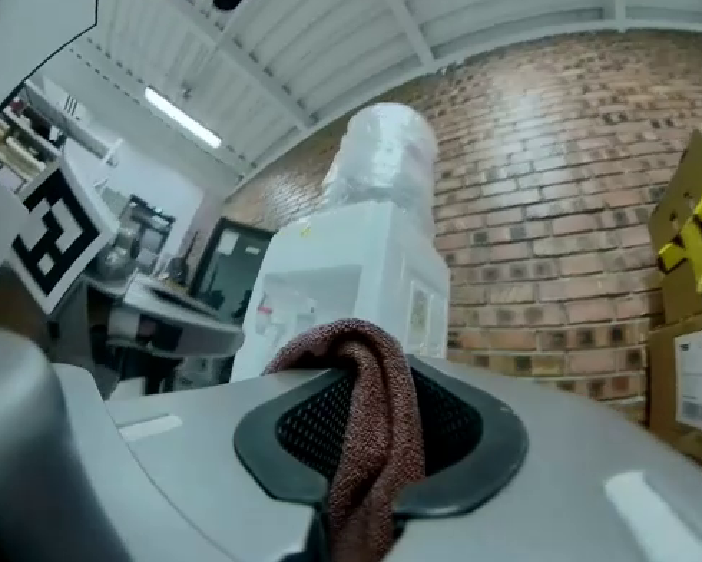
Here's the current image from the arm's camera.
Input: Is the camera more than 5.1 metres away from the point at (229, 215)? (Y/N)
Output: N.
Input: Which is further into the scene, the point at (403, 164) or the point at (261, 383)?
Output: The point at (403, 164) is further away.
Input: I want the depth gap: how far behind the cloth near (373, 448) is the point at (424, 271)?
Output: 0.262 metres farther.
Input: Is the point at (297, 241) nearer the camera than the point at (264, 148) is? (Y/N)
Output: Y.
